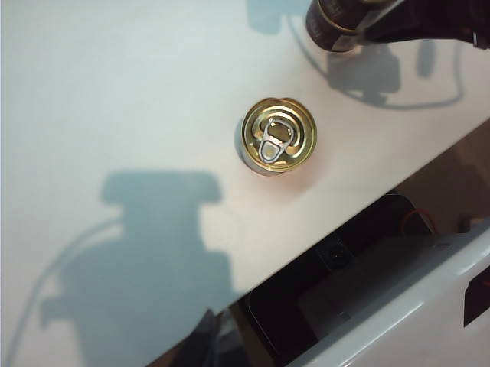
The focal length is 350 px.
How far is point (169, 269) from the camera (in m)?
0.267
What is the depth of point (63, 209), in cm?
26.3
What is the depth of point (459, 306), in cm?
28.6
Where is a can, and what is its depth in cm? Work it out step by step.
Pixel: (278, 131)
Endpoints: (240, 136), (316, 136)
Size in pixels = 316 - 240 = 76 px
Actual size ≈ 5.4 cm
Depth = focal length × actual size / size in pixels = 350 × 5.4 / 76 = 24.9 cm
